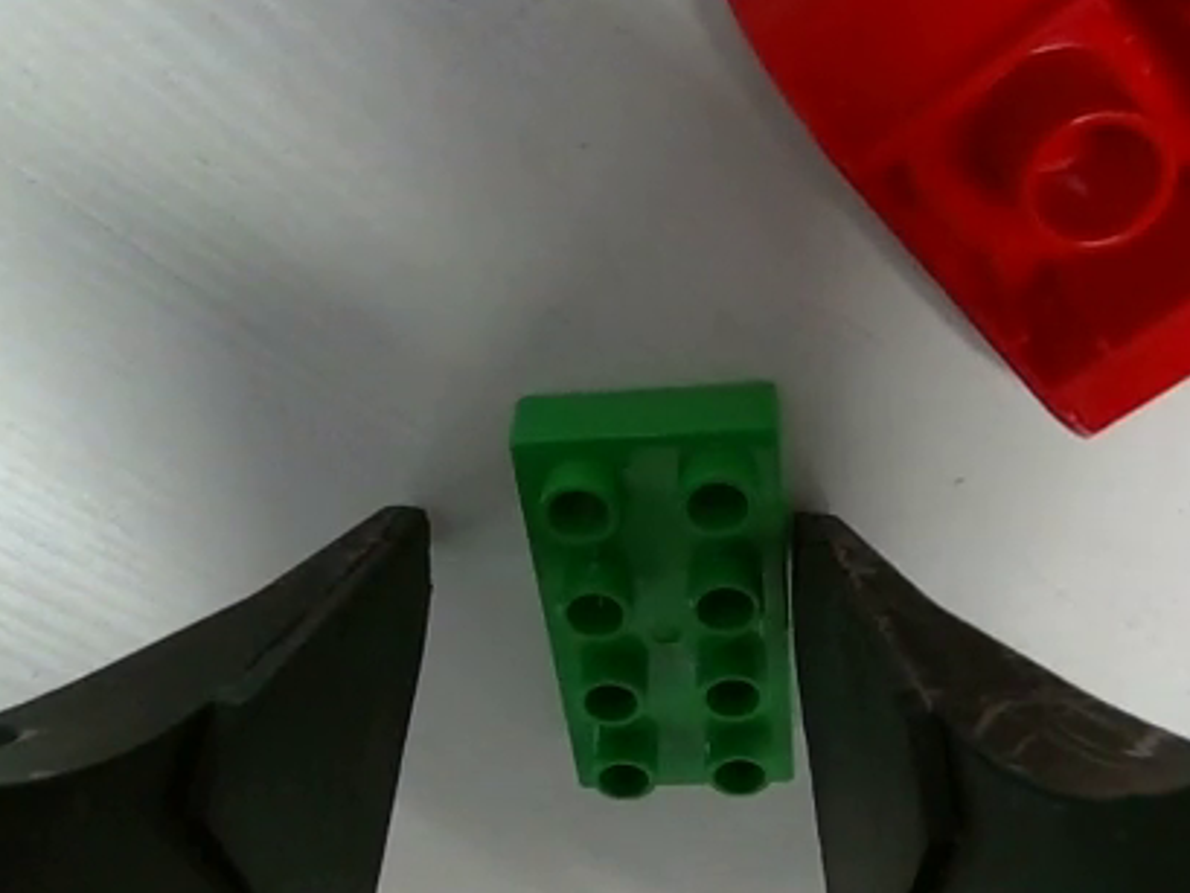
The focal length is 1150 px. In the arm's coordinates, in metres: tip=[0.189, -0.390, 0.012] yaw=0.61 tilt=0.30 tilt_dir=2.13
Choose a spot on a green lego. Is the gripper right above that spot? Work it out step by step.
Green lego: at (653, 591)
Going straight down, the gripper lands at: (603, 537)
Error right in the image ~ 0.006 m
Error up in the image ~ -0.004 m
Image right, in the arm's axes = (cos(yaw), sin(yaw)) = (cos(0.61), sin(0.61)) = (0.820, 0.573)
Image up, in the arm's axes = (-sin(yaw), cos(yaw)) = (-0.573, 0.820)
Move = error right * image right + error up * image up = 0.006 * (0.820, 0.573) + (-0.004) * (-0.573, 0.820) = (0.007, 0.000) m
Goal = tip + move = (0.189, -0.390) + (0.007, 0.000) = (0.196, -0.390) m
Distance to move = sqrt(0.007**2 + 0.000**2) = 0.007 m
Lined up (within 0.02 m)? 0.007 < 0.02, so yes
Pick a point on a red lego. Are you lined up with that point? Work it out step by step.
Red lego: at (1045, 225)
Going straight down, the gripper lands at: (603, 537)
Error right in the image ~ 0.041 m
Error up in the image ~ 0.054 m
Image right, in the arm's axes = (cos(yaw), sin(yaw)) = (cos(0.61), sin(0.61)) = (0.820, 0.573)
Image up, in the arm's axes = (-sin(yaw), cos(yaw)) = (-0.573, 0.820)
Move = error right * image right + error up * image up = 0.041 * (0.820, 0.573) + 0.054 * (-0.573, 0.820) = (0.003, 0.068) m
Goal = tip + move = (0.189, -0.390) + (0.003, 0.068) = (0.192, -0.322) m
Distance to move = sqrt(0.003**2 + 0.068**2) = 0.068 m
Lined up (within 0.02 m)? 0.068 >= 0.02, so no
